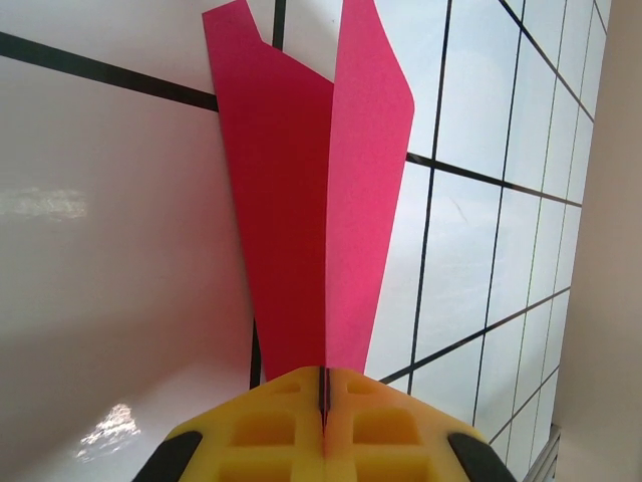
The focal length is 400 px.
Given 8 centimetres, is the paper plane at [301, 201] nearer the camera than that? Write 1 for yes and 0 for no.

0

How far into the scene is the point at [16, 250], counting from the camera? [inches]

2.9

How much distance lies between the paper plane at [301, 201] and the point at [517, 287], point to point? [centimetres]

26.4

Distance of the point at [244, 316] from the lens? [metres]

0.115

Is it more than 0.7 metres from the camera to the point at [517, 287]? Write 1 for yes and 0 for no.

0

